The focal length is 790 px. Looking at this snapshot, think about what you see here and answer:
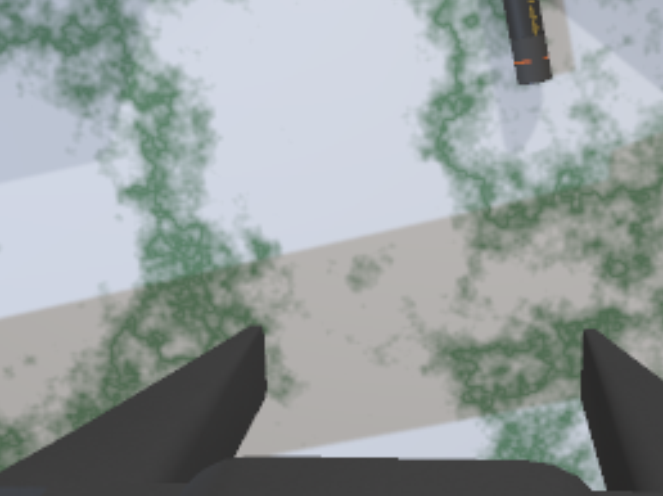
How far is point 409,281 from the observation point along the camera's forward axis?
256 mm

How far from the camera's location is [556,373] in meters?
0.258

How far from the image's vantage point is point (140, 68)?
24.8 centimetres

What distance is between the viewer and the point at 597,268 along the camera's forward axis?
24.6 cm

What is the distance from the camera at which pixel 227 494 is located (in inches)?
3.79
